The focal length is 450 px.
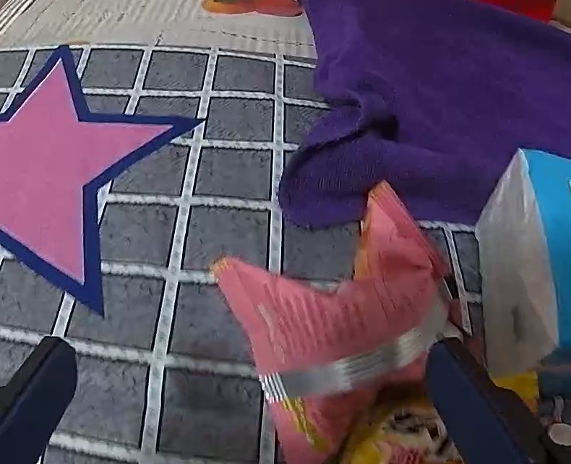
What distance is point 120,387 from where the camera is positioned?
15.1 cm

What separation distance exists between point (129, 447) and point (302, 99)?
0.668 ft

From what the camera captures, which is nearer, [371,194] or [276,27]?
[371,194]

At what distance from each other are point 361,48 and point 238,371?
0.621 ft

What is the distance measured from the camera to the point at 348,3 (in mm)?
274

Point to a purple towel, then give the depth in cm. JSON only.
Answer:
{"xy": [477, 92], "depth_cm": 27.6}

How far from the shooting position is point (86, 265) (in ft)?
0.588

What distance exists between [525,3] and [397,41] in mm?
159

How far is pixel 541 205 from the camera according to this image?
0.149 m

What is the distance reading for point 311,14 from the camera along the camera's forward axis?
0.966ft

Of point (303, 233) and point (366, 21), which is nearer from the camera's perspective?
point (303, 233)

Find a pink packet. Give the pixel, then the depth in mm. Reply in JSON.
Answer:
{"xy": [324, 315], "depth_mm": 129}

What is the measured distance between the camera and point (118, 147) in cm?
22.1

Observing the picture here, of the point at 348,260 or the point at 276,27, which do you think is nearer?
the point at 348,260

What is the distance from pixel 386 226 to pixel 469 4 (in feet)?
0.862

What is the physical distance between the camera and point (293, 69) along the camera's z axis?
27.0cm

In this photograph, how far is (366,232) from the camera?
15.8cm

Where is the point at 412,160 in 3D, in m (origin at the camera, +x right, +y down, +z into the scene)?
(0.055, -0.030, 0.185)

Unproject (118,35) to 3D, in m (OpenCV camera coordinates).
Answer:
(-0.119, -0.142, 0.283)
